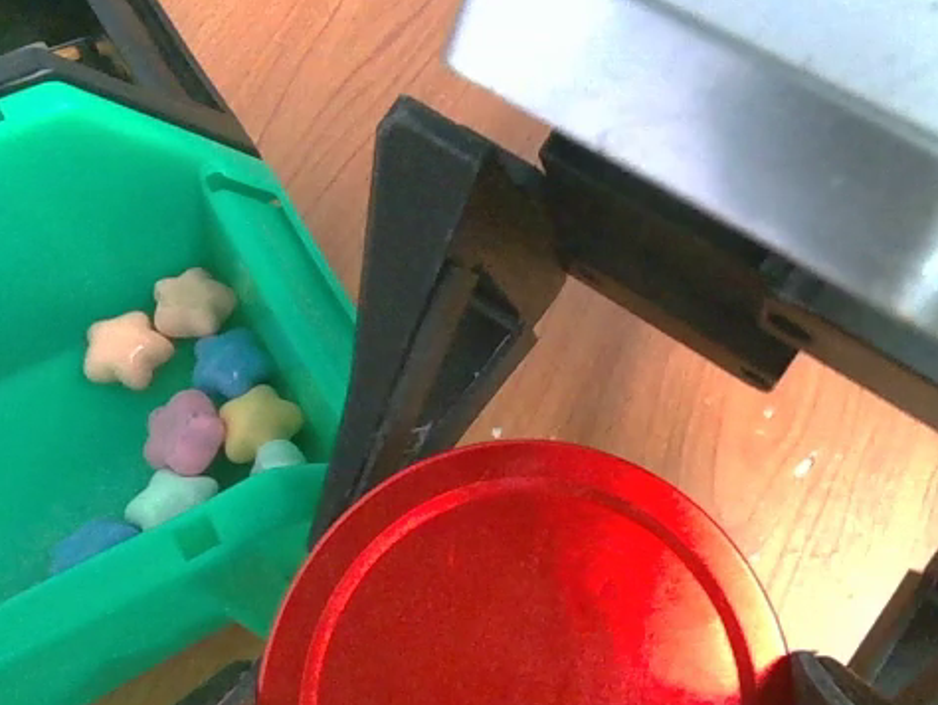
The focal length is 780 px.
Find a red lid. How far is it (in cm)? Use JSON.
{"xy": [523, 698], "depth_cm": 8.7}
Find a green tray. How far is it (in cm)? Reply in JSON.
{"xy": [52, 199], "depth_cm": 18.8}
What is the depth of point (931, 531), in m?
0.229
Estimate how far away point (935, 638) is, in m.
0.137
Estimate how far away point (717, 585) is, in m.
0.094
